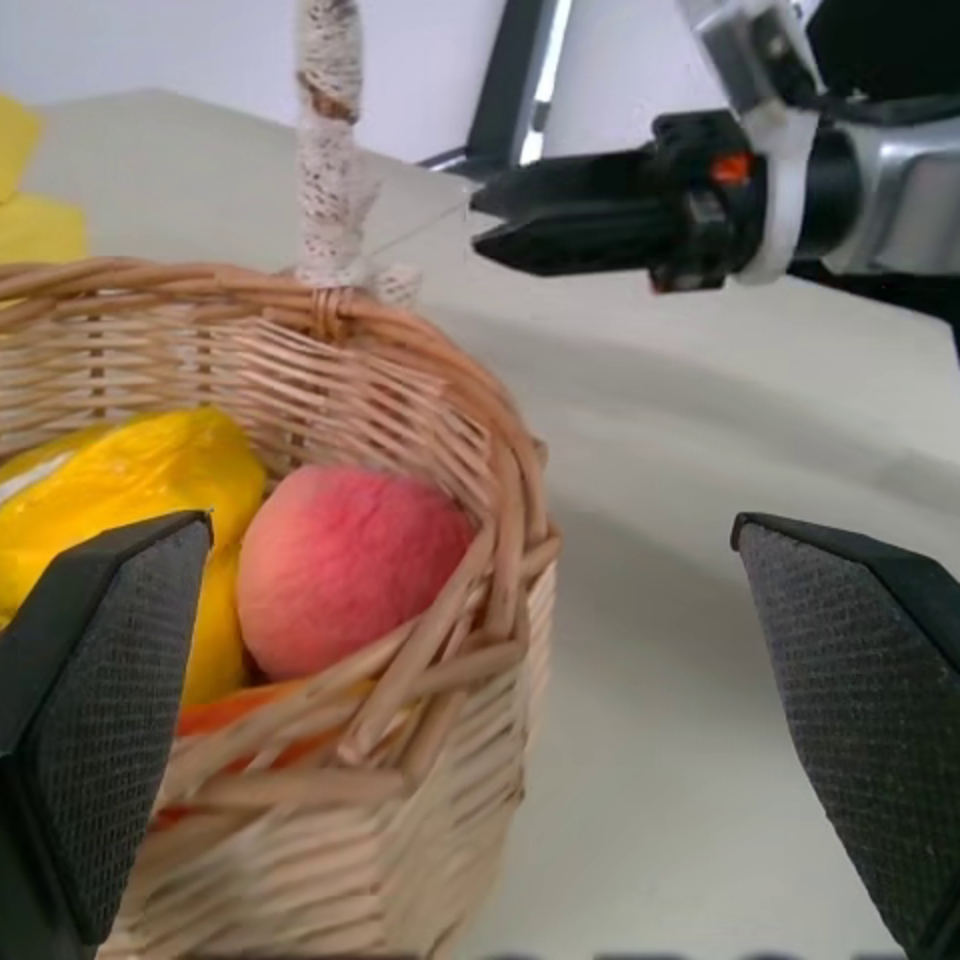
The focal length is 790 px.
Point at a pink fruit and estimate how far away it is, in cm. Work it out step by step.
Pixel: (351, 549)
Endpoints: (238, 614), (442, 492)
Span in pixels = √((442 − 238)² + (614 − 492)²) = 238 px
Physical span ≈ 6.2 cm
Distance from the camera = focal length × physical span / span in pixels = 790 × 6.2 / 238 = 20.6 cm
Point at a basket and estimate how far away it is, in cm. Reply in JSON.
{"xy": [359, 849], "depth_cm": 11.7}
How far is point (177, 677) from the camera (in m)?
0.093
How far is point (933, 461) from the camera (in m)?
0.394
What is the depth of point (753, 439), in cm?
37.8
